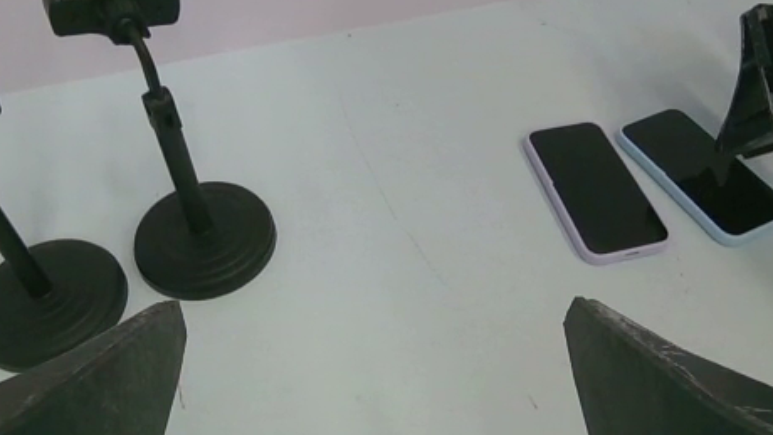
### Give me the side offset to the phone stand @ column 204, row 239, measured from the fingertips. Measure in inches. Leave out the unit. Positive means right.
-5.4

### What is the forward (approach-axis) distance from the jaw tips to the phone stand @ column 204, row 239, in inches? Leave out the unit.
9.2

